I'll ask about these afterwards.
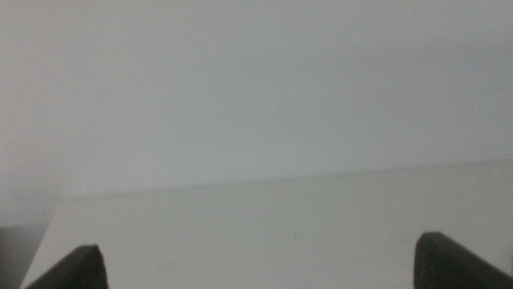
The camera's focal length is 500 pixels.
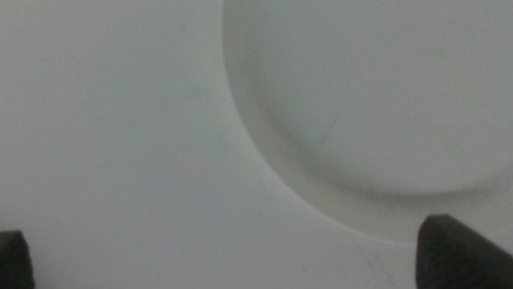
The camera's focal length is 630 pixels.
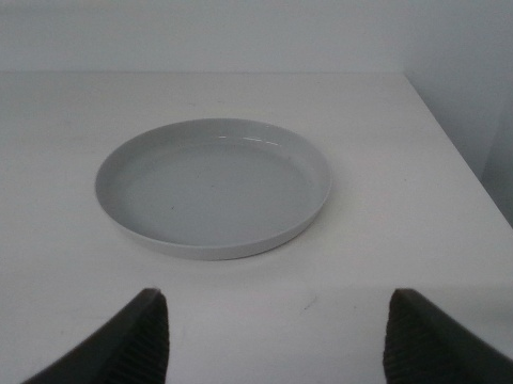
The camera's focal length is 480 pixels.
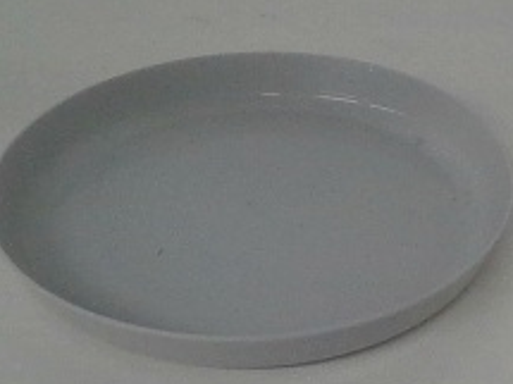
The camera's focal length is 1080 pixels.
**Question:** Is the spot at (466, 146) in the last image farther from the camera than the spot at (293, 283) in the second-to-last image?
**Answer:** Yep.

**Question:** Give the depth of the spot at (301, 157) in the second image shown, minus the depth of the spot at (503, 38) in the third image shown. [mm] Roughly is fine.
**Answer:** -310 millimeters.

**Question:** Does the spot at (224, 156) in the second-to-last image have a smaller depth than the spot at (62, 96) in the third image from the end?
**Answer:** Nope.

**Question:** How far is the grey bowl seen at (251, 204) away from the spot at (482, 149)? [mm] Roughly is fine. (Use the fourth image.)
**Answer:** 92 millimeters.

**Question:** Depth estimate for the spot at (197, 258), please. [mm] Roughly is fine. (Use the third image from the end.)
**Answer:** 280 millimeters.

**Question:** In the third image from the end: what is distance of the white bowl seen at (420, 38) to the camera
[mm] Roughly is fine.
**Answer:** 297 millimeters.

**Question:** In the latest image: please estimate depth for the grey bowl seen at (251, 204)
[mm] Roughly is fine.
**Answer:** 411 millimeters.

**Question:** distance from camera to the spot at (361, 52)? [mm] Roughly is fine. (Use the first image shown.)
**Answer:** 611 millimeters.

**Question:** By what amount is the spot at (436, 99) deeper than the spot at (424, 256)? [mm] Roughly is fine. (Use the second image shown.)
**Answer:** 182 millimeters.

